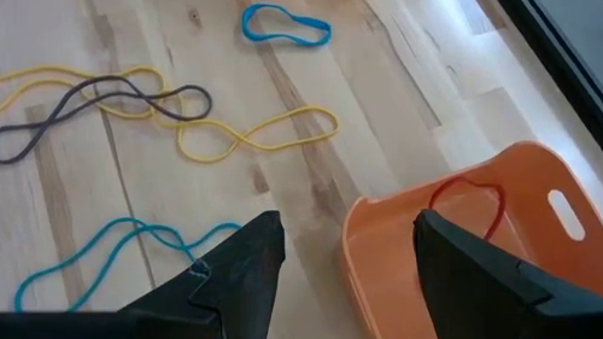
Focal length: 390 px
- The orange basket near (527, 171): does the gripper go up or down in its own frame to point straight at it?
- Down.
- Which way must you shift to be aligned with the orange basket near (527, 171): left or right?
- Right.
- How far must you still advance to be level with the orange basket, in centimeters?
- 14.2cm.
